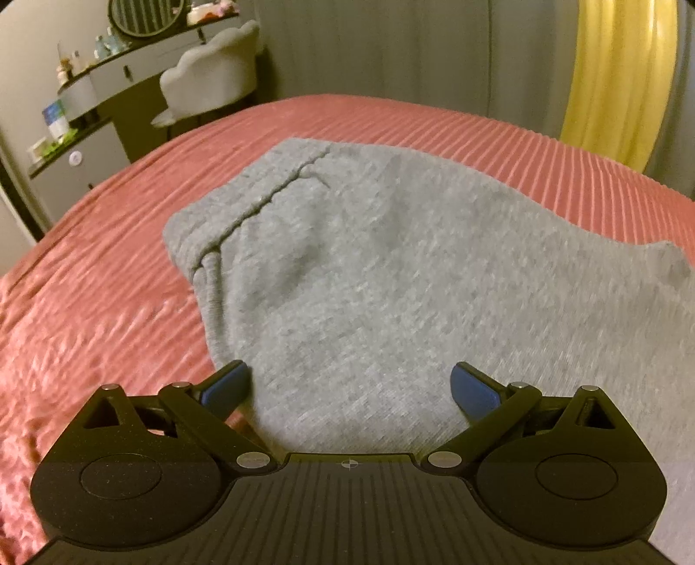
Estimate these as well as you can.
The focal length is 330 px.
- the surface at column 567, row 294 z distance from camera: 17.6 centimeters.
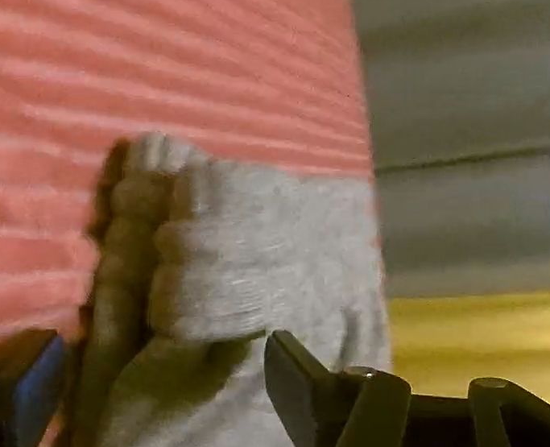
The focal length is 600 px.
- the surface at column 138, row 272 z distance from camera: 18.1 centimeters.
